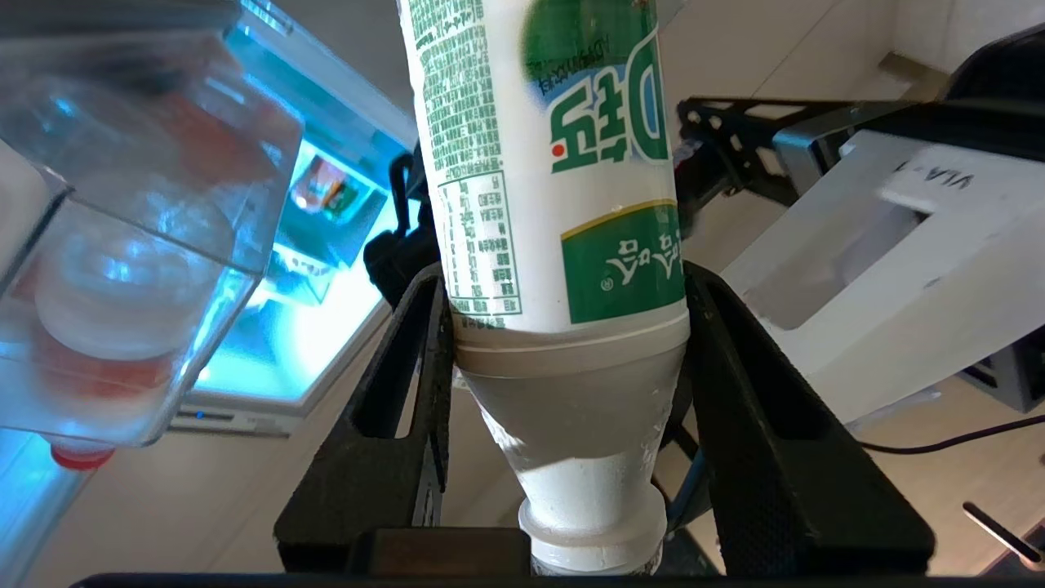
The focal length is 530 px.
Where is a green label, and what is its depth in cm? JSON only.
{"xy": [622, 251], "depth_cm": 8.7}
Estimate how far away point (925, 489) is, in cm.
116.3
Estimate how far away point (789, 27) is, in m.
1.287
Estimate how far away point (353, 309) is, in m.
1.094
